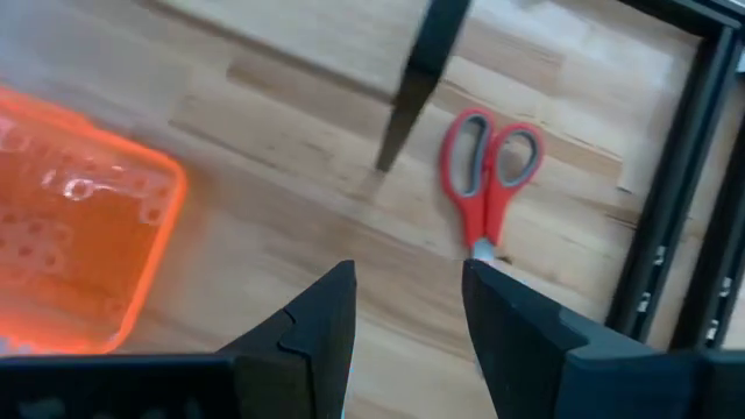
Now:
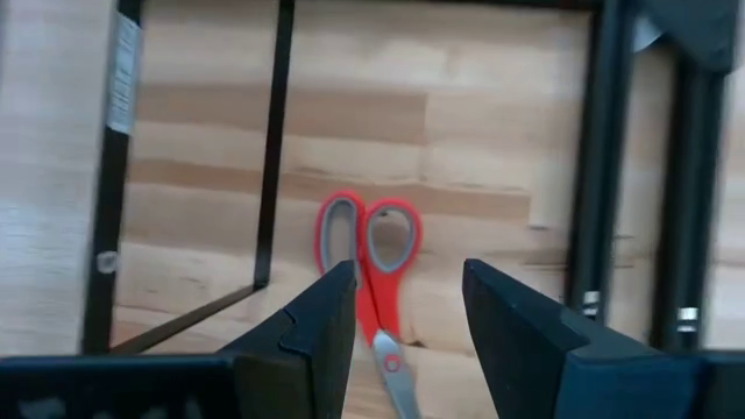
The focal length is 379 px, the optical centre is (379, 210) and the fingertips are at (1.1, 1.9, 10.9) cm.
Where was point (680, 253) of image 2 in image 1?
[729, 236]
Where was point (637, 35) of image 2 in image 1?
[741, 60]
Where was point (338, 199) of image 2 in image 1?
[475, 115]
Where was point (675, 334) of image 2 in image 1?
[714, 299]
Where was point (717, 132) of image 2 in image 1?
out of view
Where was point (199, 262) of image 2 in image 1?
[328, 134]
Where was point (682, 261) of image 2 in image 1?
[730, 243]
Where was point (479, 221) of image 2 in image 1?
[580, 170]
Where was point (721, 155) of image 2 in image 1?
out of view
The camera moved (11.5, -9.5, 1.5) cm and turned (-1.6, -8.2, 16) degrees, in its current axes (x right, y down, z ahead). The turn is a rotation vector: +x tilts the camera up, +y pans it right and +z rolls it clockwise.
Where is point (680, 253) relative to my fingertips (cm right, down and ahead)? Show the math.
Match in image 1: (729, 236)
Lens distortion: small
With the camera's turn undone = (729, 236) rotated by (1.6, 8.2, -16) degrees = (837, 107)
Disparity in x = 837 - 680 = 157 px
Pixels from centre = 837 - 379 = 458 px
Depth = (focal length * move right - pixels from centre * move ahead) / disparity = (379 * 11.5 - 458 * 1.5) / 157 = (4358.5 - 687) / 157 = 3671.5 / 157 = 23.4 cm
Right of the camera ≈ 18.8 cm
Down from the camera ≈ 2.7 cm
Offset = (right, down, depth) - fingertips = (18.8, 2.7, 23.4) - (1.1, 1.9, 10.9) = (17.7, 0.8, 12.5) cm
Is that point where the fingertips would close? no
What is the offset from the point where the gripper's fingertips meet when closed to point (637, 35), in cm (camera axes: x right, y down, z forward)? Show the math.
Match in image 1: (741, 60)
Lens distortion: small
With the camera's turn undone = (741, 60) rotated by (1.6, 8.2, -16) degrees = (797, -97)
Disparity in x = 797 - 637 = 160 px
Pixels from centre = 797 - 379 = 418 px
Depth = (focal length * move right - pixels from centre * move ahead) / disparity = (379 * 11.5 - 418 * 1.5) / 160 = (4358.5 - 627) / 160 = 3731.5 / 160 = 23.3 cm
Right of the camera ≈ 16.1 cm
Down from the camera ≈ -10.9 cm
Offset = (right, down, depth) - fingertips = (16.1, -10.9, 23.3) - (1.1, 1.9, 10.9) = (15.0, -12.8, 12.4) cm
Is that point where the fingertips would close? no
